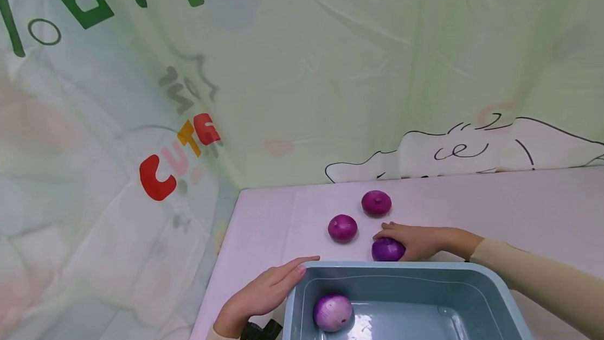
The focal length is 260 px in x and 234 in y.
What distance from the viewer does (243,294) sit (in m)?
0.426

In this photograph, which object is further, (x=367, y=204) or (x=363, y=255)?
(x=367, y=204)

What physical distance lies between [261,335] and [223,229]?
1.258 feet

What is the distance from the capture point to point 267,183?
0.883m

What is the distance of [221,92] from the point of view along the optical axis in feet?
1.854

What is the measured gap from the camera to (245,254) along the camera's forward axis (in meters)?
0.703

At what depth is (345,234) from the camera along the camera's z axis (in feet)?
2.109

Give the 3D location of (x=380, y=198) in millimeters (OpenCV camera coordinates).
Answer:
(202, 82, 687)

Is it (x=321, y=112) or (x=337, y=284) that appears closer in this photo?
(x=337, y=284)

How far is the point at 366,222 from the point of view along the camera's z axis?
70.2 centimetres

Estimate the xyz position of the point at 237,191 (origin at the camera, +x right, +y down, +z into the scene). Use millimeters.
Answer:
(-223, 82, 883)

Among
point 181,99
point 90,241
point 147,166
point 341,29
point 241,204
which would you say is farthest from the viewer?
point 241,204

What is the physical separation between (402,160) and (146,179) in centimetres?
66.7

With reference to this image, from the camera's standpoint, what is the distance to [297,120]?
0.635 m

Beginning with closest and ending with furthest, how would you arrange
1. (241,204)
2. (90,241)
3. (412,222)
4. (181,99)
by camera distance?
(90,241), (181,99), (412,222), (241,204)

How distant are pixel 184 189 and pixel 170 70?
0.991 feet

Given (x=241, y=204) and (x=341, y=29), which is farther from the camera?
(x=241, y=204)

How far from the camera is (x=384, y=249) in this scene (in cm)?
58.4

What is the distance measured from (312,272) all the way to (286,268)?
0.061 metres

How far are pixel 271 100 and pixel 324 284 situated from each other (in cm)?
44.8

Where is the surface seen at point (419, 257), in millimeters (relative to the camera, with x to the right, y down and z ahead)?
(229, 189, 525)

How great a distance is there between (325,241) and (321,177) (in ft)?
0.758

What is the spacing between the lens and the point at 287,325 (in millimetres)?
403
